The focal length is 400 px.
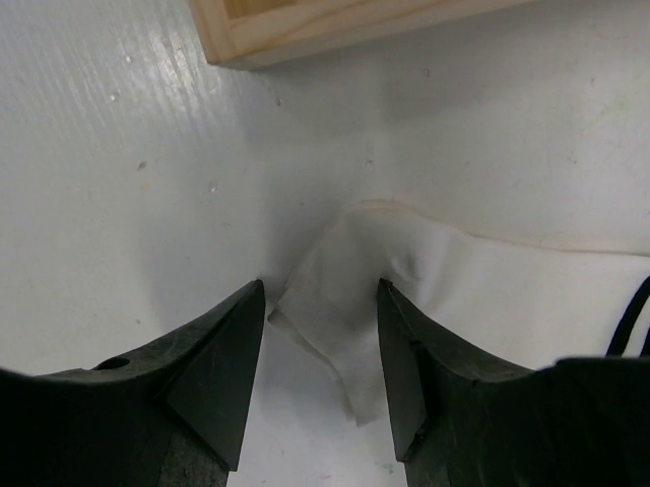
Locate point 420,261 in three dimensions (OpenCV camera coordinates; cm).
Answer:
(3.2, 0.7, 14.7)

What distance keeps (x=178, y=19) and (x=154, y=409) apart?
0.110m

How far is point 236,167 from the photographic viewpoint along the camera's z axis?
0.134 m

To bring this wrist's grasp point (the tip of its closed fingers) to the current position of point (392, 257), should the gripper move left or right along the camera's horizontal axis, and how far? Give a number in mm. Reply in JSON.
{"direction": "right", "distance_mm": 27}

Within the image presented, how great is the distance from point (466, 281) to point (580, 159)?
0.190 feet

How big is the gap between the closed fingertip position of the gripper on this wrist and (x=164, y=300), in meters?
0.059

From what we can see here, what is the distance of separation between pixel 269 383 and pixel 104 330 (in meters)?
0.069

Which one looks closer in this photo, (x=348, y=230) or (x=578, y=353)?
(x=348, y=230)

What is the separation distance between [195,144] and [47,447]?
4.10 inches

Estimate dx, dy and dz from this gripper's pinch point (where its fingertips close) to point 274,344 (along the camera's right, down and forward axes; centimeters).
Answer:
(-1.8, 2.3, 1.1)

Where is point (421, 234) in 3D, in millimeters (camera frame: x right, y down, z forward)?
(32, -2, 144)

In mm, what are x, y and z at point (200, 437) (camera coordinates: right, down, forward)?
(-27, 40, 81)

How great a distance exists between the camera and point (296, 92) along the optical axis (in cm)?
12.7

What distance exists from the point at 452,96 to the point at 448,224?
4.4 centimetres

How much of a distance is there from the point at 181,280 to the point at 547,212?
13.7 cm

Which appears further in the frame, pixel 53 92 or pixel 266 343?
pixel 266 343

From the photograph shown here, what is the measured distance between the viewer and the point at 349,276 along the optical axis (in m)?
0.149

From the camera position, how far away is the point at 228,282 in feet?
0.490

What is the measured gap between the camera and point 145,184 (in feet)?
0.444

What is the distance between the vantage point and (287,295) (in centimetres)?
15.2

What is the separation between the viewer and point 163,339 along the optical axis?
94mm

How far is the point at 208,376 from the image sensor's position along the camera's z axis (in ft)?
0.284

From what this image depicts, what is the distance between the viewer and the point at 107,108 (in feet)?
0.414

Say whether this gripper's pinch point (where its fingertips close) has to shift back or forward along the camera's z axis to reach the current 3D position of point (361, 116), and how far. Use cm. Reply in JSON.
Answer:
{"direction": "back", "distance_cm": 1.9}
